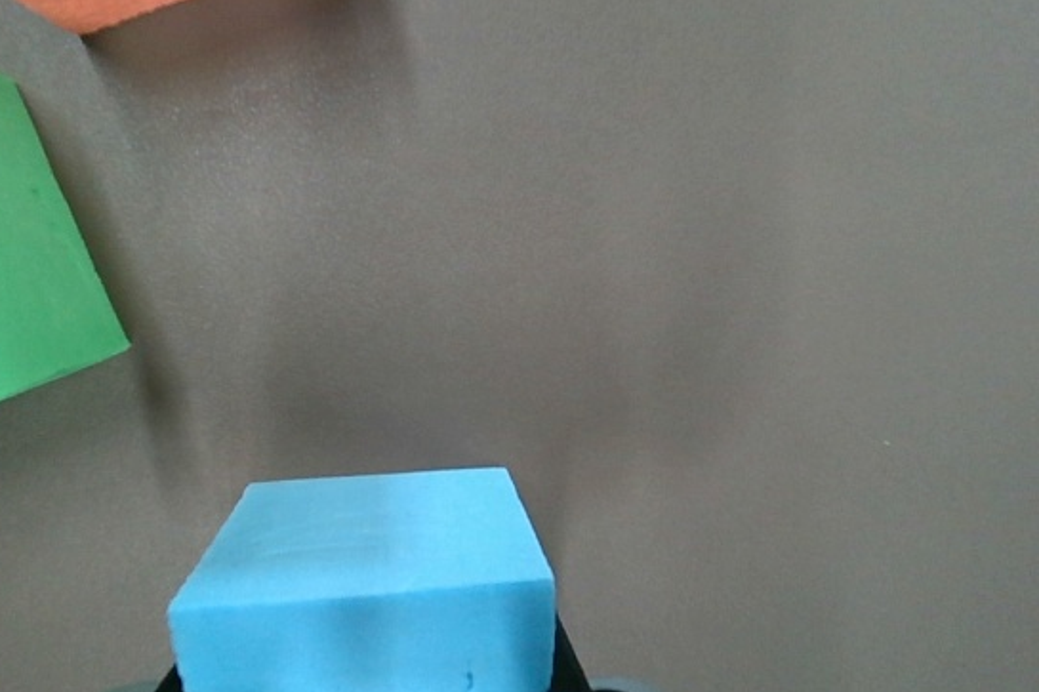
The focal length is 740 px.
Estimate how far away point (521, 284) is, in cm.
16.7
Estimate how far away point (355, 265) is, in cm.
16.5
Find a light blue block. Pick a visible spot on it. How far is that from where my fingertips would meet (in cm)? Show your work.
Where the fingertips would meet: pixel (384, 633), depth ≈ 16.4 cm
Light blue block: pixel (363, 624), depth ≈ 11.3 cm
Forward = object depth - fingertip depth = 11.3 - 16.4 = -5.1 cm
Right of the fingertips ≈ 0.0 cm
Down from the fingertips ≈ -2.0 cm
Distance = sqrt(forward^2 + right^2 + down^2) = sqrt((-5.1)^2 + 0.0^2 + (-2.0)^2) = 5.5 cm
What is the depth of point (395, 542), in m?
0.133
